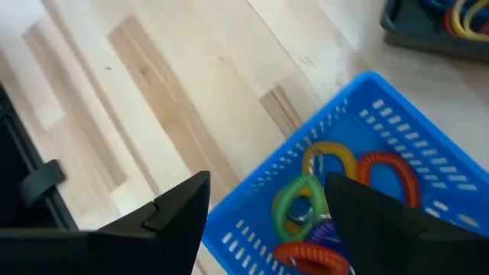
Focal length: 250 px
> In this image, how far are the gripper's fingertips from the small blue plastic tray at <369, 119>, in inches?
4.5 inches
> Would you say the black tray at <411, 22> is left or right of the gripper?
right
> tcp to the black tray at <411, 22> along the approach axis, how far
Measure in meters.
0.113 meters
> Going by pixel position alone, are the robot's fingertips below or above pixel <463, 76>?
below
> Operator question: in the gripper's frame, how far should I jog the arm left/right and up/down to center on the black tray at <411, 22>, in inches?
right 4.6 inches, up 2.9 inches
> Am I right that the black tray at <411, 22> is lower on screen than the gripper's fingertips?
no
